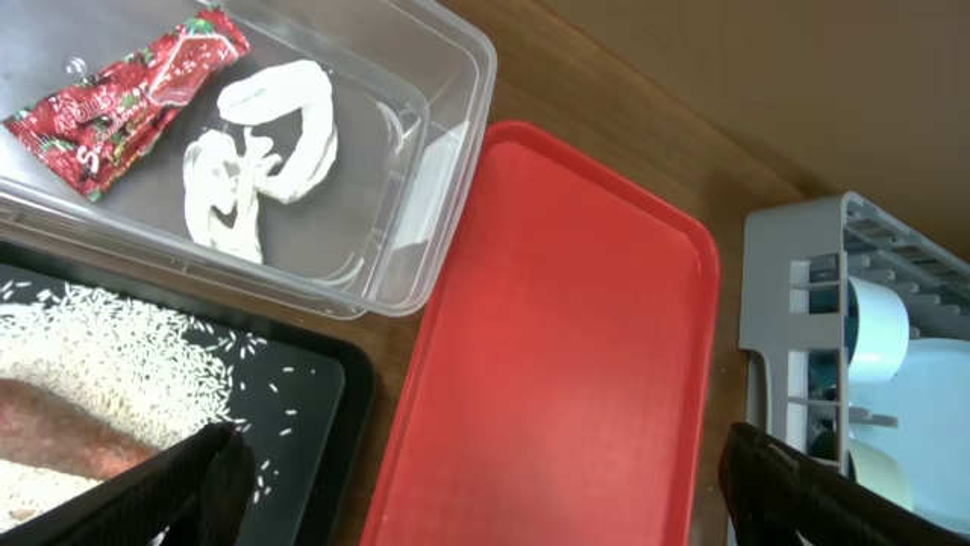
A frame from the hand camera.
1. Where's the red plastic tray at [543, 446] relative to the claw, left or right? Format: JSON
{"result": "right"}
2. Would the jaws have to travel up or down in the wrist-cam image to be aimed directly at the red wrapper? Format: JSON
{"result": "up"}
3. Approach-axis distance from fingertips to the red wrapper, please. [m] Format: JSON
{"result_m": 0.212}
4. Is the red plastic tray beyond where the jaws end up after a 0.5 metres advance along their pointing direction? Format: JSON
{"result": false}
